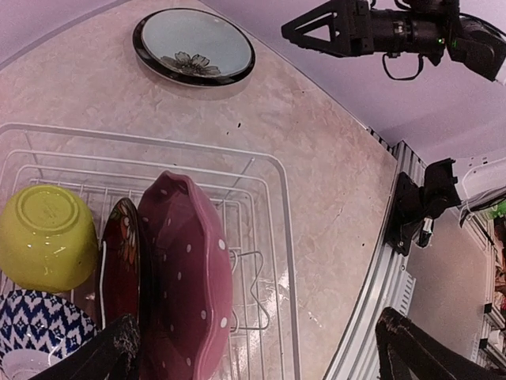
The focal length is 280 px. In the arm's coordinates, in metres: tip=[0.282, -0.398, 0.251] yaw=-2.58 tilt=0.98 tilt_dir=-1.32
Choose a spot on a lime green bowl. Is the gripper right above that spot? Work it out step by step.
Lime green bowl: pixel (48, 237)
Going straight down, the gripper lands at: (216, 325)
Error right in the picture ≈ -0.123 m
Error up in the picture ≈ 0.053 m
Picture right, in the arm's axes = (cos(yaw), sin(yaw)) = (cos(-2.58), sin(-2.58)) = (-0.846, -0.533)
Picture up, in the arm's axes = (-sin(yaw), cos(yaw)) = (0.533, -0.846)
Move = error right · picture right + error up · picture up = -0.123 · (-0.846, -0.533) + 0.053 · (0.533, -0.846) = (0.132, 0.021) m
Target = tip + move = (0.282, -0.398) + (0.132, 0.021) = (0.414, -0.377) m
Distance to move = √(0.132² + 0.021²) = 0.134 m
Lined up (within 0.02 m)? 0.134 ≥ 0.02, so no
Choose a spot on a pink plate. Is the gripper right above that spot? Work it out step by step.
Pink plate: pixel (185, 340)
Going straight down, the gripper lands at: (216, 325)
Error right in the picture ≈ -0.014 m
Error up in the picture ≈ -0.010 m
Picture right, in the arm's axes = (cos(yaw), sin(yaw)) = (cos(-2.58), sin(-2.58)) = (-0.846, -0.533)
Picture up, in the arm's axes = (-sin(yaw), cos(yaw)) = (0.533, -0.846)
Move = error right · picture right + error up · picture up = -0.014 · (-0.846, -0.533) + (-0.010) · (0.533, -0.846) = (0.007, 0.016) m
Target = tip + move = (0.282, -0.398) + (0.007, 0.016) = (0.289, -0.382) m
Distance to move = √(0.007² + 0.016²) = 0.017 m
Lined up (within 0.02 m)? 0.017 < 0.02, so yes
